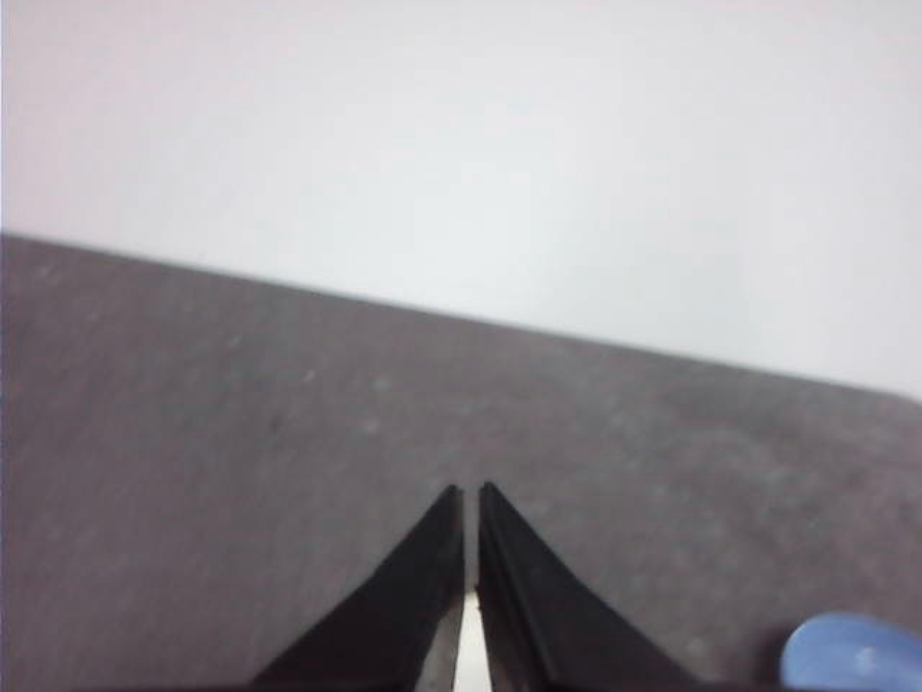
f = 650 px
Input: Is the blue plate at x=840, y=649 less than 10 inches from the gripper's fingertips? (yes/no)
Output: no
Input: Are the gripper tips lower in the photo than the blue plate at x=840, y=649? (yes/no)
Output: no
